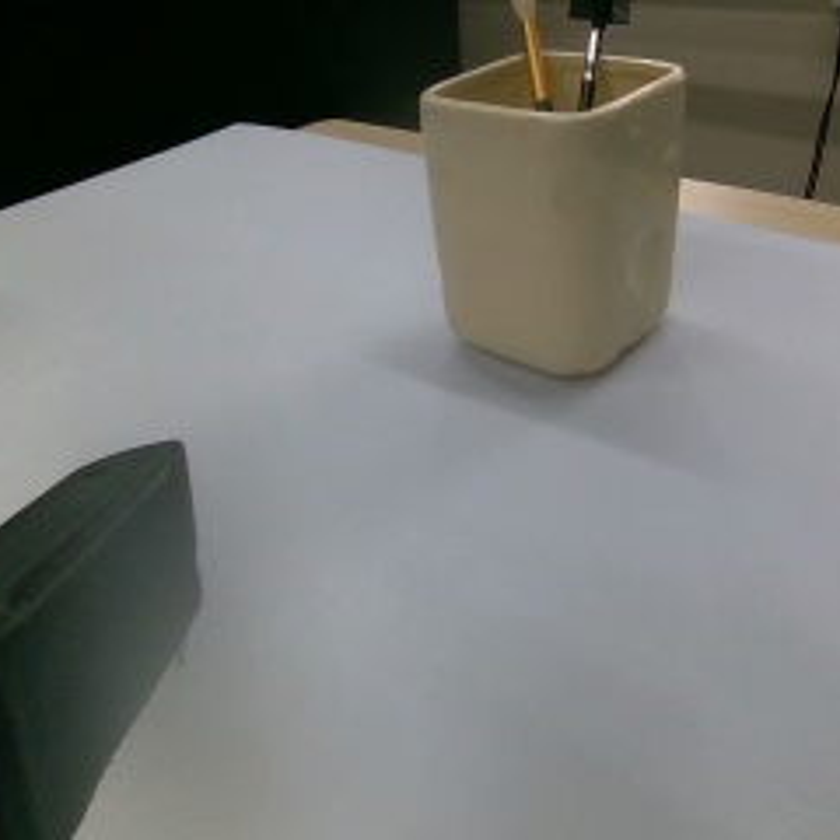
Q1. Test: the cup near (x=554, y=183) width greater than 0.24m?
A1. No.

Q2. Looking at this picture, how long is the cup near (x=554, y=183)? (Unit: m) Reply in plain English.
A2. Around 0.14m long.

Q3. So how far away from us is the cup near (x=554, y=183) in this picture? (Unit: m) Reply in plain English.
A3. About 0.26m.

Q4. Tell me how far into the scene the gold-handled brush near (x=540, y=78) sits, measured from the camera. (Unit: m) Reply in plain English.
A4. Maybe 0.32m.

